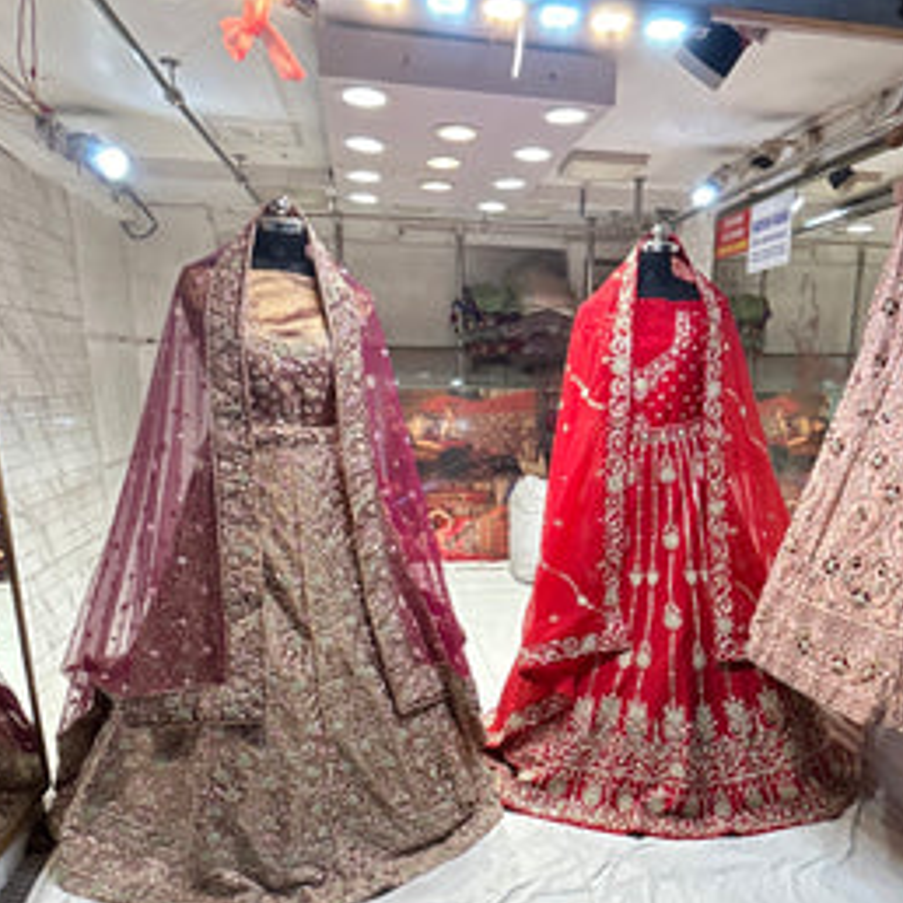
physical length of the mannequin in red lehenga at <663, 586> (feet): 4.6
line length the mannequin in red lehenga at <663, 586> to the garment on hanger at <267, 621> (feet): 3.0
